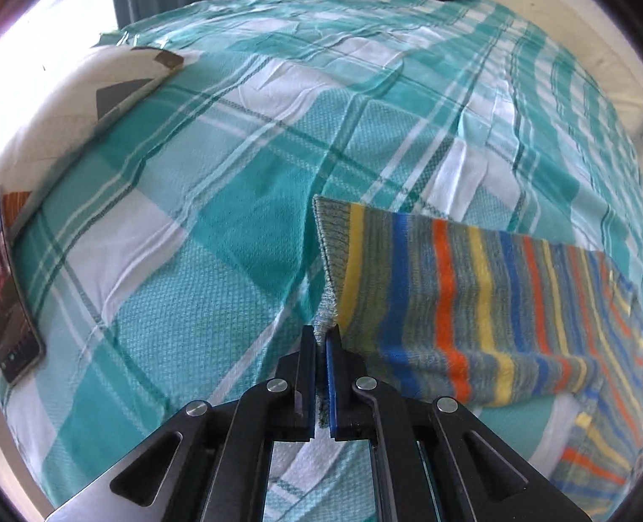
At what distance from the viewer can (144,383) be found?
0.100 meters

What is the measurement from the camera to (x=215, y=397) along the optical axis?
101 mm

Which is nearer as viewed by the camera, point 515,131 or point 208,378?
point 208,378

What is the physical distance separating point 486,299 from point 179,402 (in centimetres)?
17.0

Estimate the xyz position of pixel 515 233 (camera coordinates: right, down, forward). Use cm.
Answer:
(13.7, -2.0, 14.4)

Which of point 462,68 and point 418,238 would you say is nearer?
point 418,238

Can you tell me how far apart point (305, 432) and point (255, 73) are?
10.26 inches

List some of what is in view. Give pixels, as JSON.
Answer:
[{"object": "phone", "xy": [9, 290]}]

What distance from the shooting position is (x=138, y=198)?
142 millimetres

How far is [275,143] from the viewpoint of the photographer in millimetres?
159

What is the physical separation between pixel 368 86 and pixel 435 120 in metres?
0.070

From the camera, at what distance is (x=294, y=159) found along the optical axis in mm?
155

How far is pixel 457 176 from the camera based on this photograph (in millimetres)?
158

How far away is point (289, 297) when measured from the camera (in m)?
0.125

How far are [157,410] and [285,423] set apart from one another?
8.5cm

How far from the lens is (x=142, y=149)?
6.26 inches

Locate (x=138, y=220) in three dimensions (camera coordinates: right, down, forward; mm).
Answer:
(-117, -27, 136)

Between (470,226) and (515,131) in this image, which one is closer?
(470,226)
